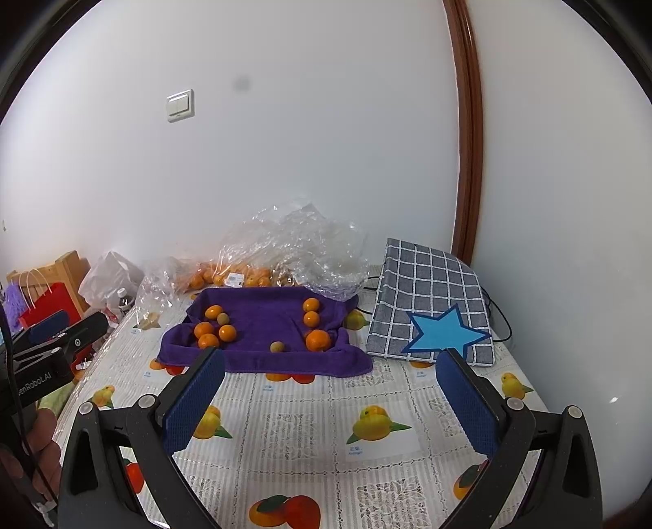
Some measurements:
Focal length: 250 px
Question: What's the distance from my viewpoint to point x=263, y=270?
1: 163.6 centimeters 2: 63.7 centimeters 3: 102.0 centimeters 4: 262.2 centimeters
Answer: 2: 63.7 centimeters

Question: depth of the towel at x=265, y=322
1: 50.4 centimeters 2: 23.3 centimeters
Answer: 1: 50.4 centimeters

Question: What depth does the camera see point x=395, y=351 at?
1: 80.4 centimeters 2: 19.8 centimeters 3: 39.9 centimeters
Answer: 3: 39.9 centimeters

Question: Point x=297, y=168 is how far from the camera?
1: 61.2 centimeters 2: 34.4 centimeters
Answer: 1: 61.2 centimeters

